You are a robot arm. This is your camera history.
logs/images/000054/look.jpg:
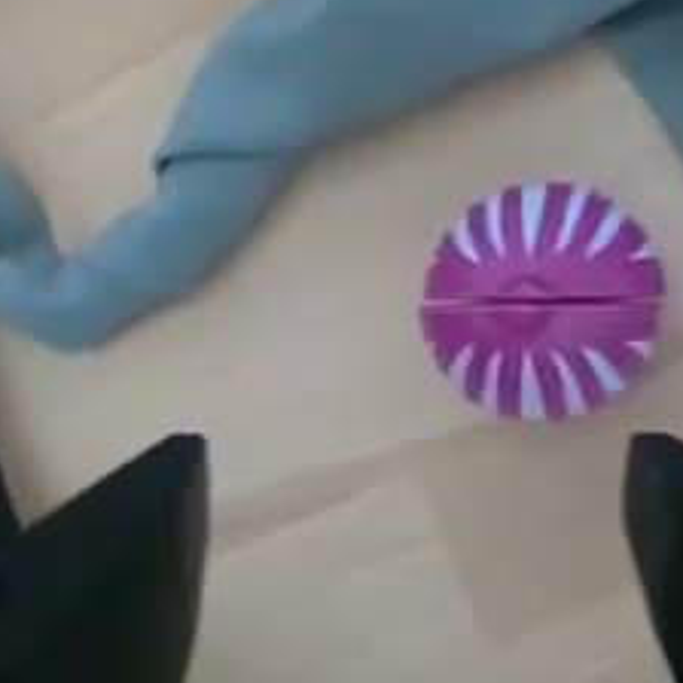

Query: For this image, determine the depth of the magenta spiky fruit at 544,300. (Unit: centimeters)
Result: 20.9 cm
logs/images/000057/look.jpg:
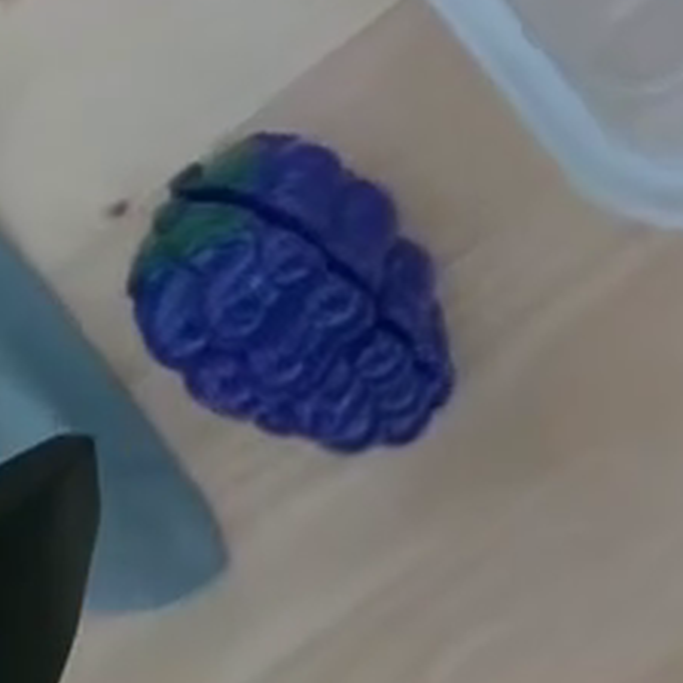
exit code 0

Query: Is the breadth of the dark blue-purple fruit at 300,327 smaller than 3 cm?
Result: no
